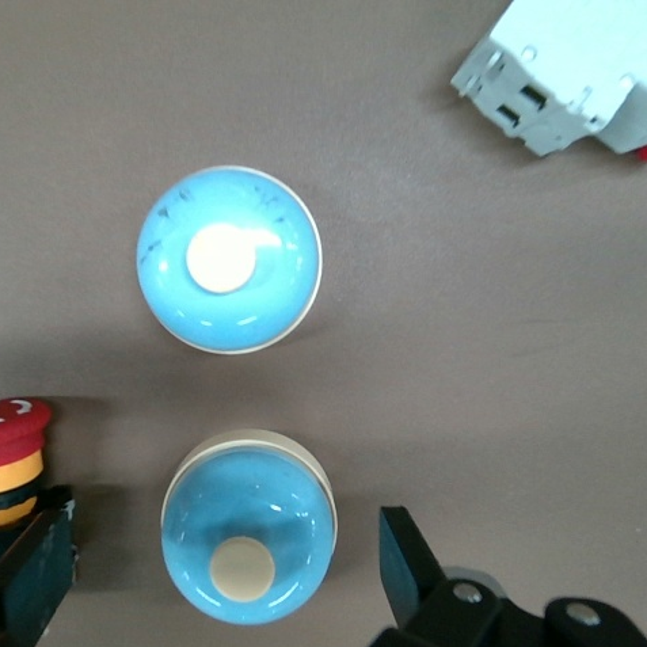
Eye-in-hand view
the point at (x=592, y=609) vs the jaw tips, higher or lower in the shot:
lower
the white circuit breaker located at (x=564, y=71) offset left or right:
right: 0.10m
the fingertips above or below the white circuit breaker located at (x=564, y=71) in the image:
below
